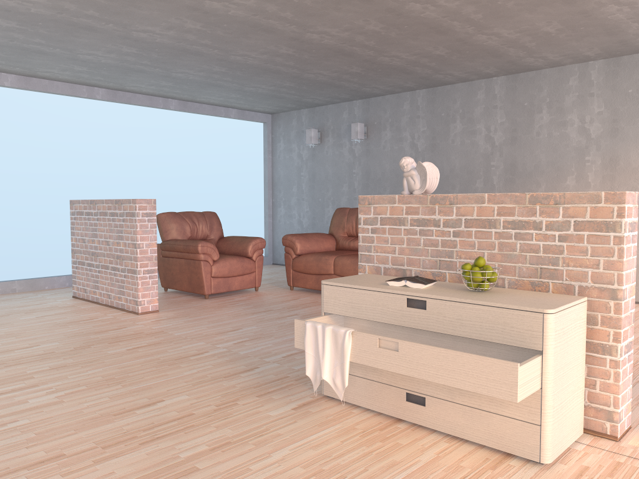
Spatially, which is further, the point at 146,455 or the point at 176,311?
the point at 176,311

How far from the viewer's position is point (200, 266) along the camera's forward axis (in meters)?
5.79

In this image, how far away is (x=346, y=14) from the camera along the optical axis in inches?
169

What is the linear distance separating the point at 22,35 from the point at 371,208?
3661 millimetres

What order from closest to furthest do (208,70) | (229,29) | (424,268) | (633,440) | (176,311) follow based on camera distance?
(633,440)
(424,268)
(229,29)
(176,311)
(208,70)

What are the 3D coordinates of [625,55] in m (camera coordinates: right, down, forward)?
(3.03, -1.83, 5.48)

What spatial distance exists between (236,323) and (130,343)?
944 mm

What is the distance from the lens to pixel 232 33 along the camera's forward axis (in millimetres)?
4764

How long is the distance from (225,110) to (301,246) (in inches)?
123

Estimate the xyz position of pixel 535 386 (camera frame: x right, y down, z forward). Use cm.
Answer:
(80, 55, 206)

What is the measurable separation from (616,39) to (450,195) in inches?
130

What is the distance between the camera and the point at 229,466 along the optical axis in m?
2.13

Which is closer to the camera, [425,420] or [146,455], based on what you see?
[146,455]

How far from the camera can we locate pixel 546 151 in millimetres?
6079

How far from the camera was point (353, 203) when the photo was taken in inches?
314

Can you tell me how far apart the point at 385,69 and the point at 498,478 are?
4.86 meters

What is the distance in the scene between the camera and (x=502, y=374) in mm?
1975

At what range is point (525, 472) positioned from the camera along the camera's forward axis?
2.08m

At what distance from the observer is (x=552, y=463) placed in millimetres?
2150

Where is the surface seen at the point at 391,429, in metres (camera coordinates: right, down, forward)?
(0.32, 0.85, 2.48)

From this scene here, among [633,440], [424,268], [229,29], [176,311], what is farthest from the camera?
[176,311]

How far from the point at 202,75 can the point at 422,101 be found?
2.78 metres

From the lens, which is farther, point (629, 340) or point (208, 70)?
point (208, 70)
